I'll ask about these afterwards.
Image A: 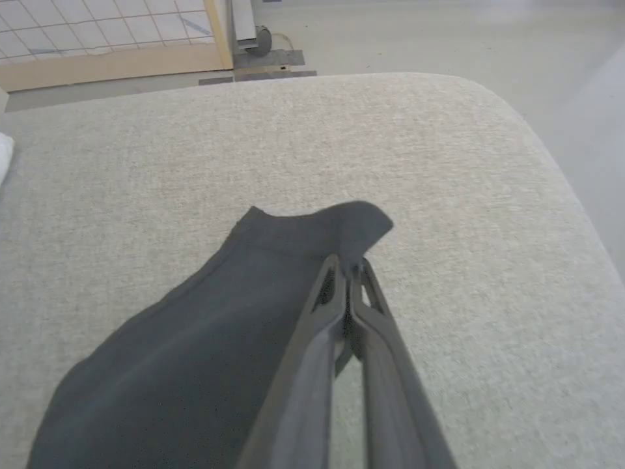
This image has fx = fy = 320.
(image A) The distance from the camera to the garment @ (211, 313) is 14.8 centimetres.
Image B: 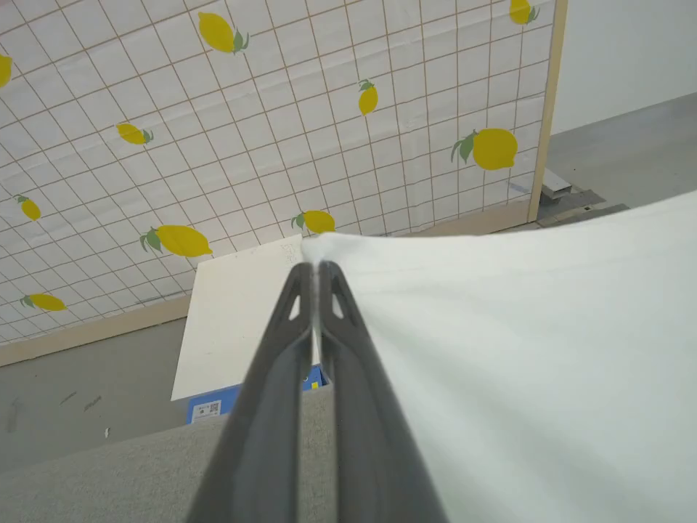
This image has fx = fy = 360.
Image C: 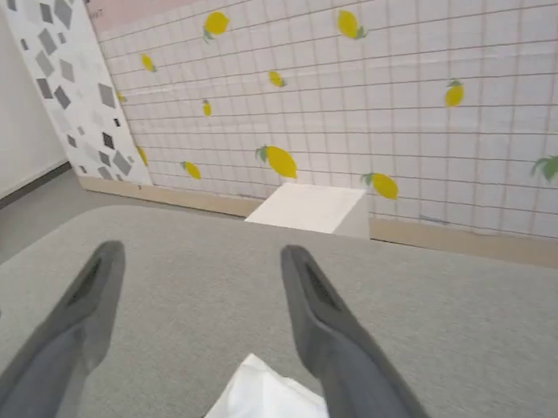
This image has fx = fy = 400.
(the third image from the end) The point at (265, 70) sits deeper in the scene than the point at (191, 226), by 49.1 centimetres.
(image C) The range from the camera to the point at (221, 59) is 94.2 centimetres.
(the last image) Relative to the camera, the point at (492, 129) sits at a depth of 75.6 centimetres.
